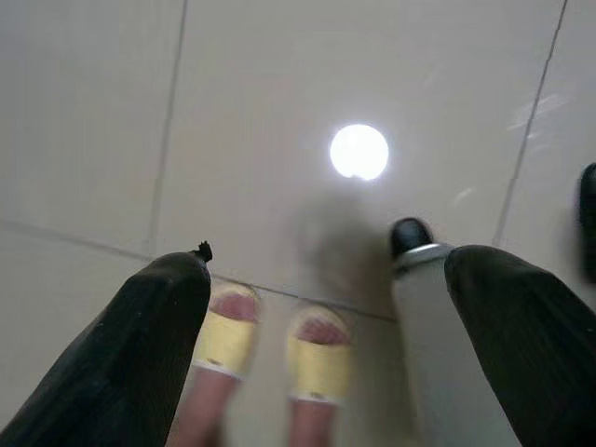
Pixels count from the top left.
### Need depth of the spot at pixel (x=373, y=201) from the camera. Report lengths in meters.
0.605 m

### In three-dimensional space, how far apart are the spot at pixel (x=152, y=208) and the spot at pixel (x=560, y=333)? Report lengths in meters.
0.668 m

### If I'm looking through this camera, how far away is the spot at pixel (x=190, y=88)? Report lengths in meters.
0.623 m

